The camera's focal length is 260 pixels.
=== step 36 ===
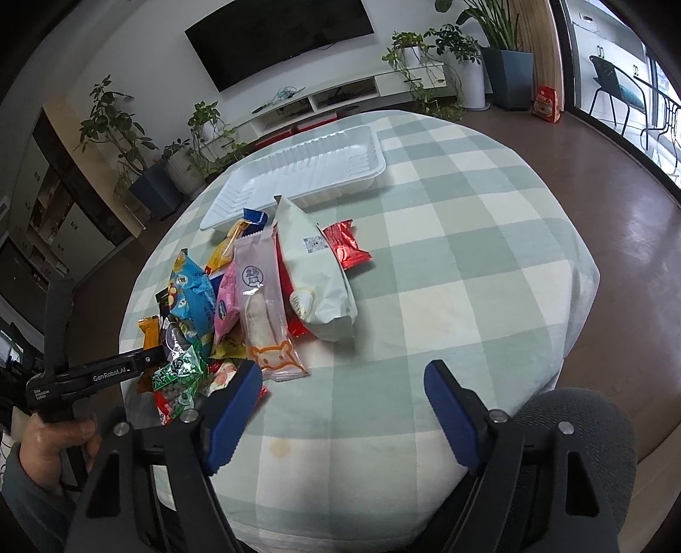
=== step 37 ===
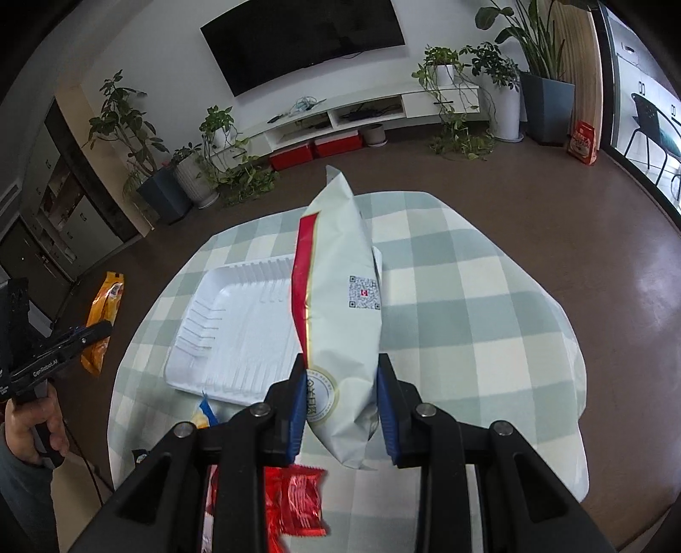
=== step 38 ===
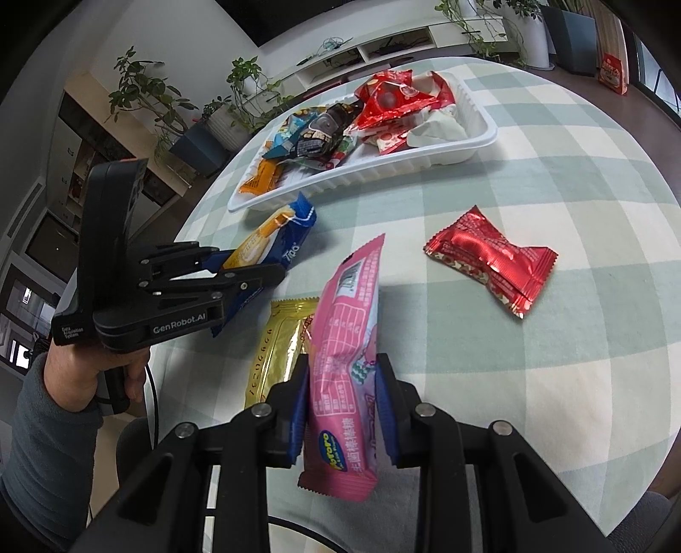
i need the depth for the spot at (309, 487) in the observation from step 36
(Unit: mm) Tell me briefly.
About 133 mm from the camera.

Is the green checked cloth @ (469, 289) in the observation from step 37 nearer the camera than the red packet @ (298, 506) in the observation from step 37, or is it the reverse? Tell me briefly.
Going with the red packet.

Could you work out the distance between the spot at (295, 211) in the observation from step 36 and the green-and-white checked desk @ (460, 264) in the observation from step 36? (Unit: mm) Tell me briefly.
About 151 mm.

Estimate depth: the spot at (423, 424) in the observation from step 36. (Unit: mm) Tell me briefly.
I'd estimate 139 mm.

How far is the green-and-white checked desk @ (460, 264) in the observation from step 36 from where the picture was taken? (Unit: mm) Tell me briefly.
199 mm.

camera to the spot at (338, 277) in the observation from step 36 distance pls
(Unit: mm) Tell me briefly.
I'd say 178 mm.

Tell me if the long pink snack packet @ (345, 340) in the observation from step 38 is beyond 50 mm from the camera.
yes

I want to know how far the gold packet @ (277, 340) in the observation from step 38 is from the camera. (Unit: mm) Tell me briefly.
Roughly 157 mm.

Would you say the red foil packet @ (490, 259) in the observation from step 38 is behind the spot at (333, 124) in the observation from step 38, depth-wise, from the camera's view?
no

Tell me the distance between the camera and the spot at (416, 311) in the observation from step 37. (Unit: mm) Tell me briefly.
263 mm.

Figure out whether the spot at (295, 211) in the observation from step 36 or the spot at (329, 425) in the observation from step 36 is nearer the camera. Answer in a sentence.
The spot at (329, 425) in the observation from step 36 is closer to the camera.

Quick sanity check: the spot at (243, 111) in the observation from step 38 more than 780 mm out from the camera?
yes

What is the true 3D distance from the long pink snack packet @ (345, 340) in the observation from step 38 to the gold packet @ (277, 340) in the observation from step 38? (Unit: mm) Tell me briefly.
~71 mm

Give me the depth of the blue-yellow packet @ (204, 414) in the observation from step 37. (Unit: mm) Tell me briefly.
The depth is 226 mm.

